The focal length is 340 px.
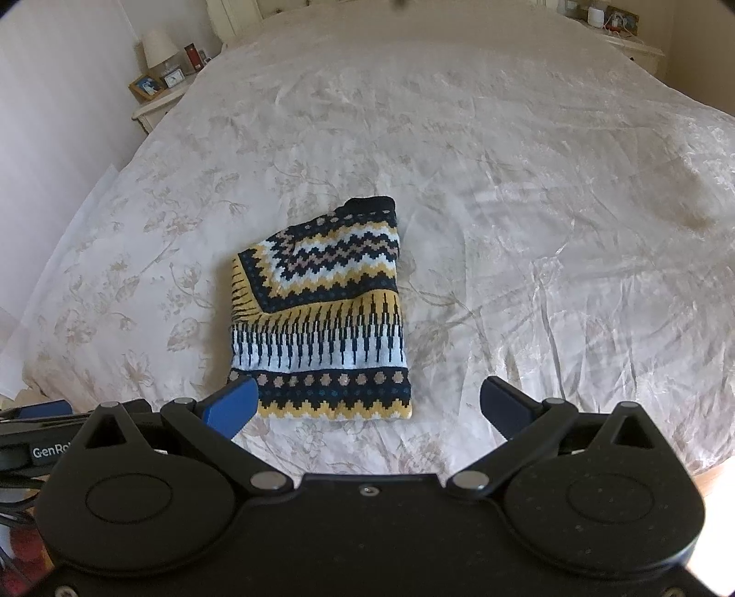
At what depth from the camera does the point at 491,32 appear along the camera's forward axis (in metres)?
0.865

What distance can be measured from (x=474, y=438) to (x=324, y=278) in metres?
0.238

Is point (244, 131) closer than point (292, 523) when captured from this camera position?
No

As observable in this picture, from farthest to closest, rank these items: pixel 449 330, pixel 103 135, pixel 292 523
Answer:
pixel 103 135, pixel 449 330, pixel 292 523

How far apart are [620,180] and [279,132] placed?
26.88 inches

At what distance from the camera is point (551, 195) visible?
1.512 ft

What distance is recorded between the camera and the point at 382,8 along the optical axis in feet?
3.462

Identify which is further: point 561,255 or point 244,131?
point 244,131

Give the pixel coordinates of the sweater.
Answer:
[321,316]

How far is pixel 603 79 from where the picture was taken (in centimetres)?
64.0

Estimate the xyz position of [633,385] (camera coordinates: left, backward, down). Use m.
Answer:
(-0.298, -0.302, 0.100)

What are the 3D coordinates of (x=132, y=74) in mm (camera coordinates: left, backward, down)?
(1350, -1232, -1251)

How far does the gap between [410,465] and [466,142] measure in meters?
0.525

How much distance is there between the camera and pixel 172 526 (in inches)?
1.52

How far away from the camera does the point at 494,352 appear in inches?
13.87

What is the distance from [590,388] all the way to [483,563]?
36.7 centimetres

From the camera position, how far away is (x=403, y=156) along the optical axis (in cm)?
55.8

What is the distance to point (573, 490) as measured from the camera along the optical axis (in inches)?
1.86
